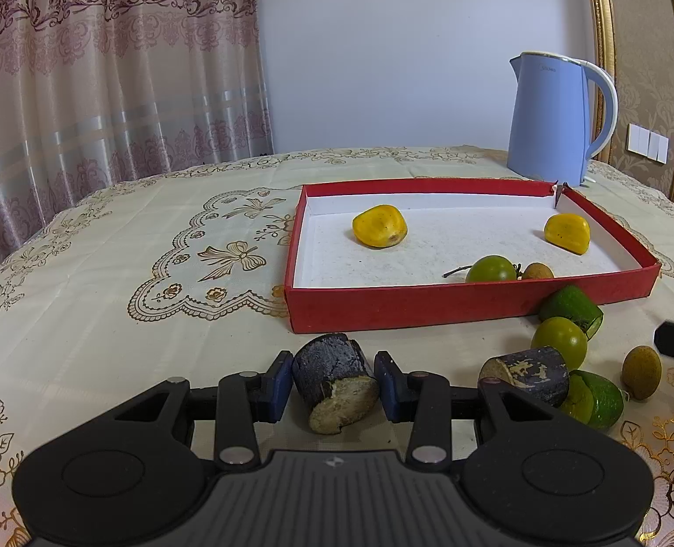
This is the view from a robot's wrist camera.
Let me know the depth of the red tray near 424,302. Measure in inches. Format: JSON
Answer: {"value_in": 7.2}
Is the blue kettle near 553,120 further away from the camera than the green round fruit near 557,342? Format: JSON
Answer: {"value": true}
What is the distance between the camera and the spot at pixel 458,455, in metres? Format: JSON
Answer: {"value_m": 0.116}
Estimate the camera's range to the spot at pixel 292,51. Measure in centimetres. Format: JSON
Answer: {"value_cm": 108.4}
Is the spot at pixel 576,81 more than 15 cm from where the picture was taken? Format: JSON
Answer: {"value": true}
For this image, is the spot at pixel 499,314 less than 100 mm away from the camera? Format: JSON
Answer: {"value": false}
